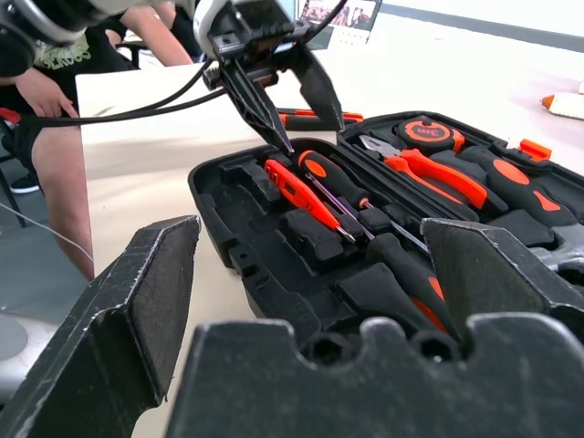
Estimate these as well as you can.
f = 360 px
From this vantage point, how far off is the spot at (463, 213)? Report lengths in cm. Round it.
26 cm

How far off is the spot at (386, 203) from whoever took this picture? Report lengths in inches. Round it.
11 in

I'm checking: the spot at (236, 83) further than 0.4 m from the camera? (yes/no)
no

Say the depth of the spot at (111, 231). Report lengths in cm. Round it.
29 cm

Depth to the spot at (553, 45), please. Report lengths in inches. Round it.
28 in

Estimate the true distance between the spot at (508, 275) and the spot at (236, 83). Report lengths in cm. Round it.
22 cm

